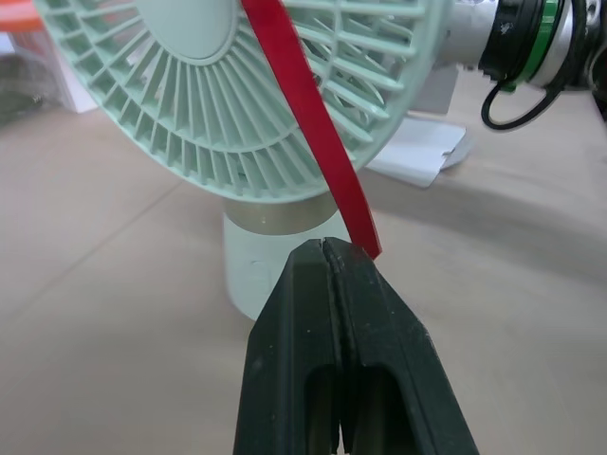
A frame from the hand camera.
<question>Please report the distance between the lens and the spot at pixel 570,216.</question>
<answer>0.319 metres.</answer>
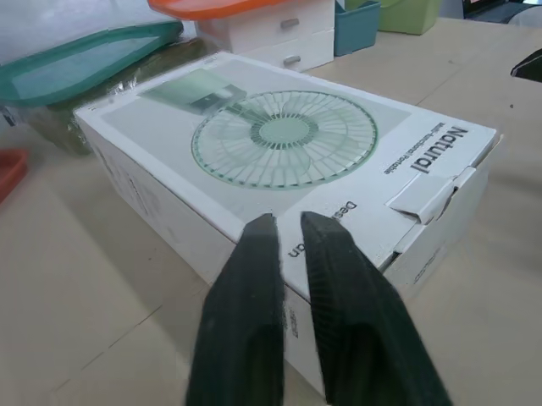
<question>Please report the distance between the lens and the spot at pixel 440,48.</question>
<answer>0.514 metres.</answer>
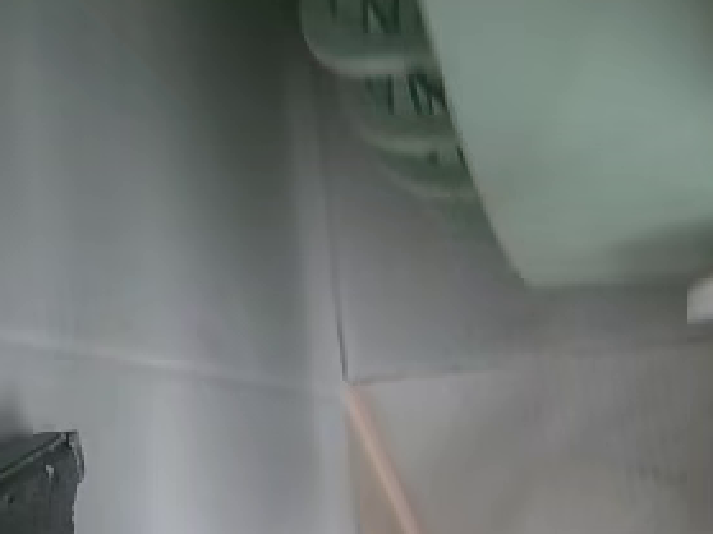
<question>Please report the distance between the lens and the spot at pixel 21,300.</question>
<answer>0.104 metres.</answer>
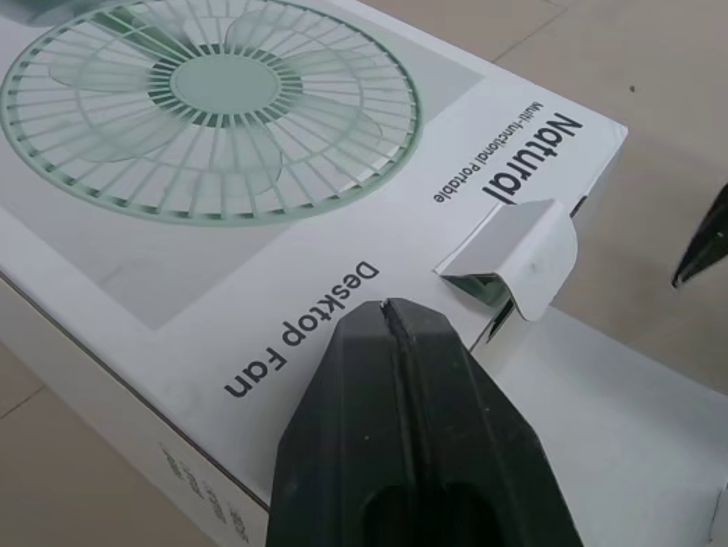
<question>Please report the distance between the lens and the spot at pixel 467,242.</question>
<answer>0.126 metres.</answer>
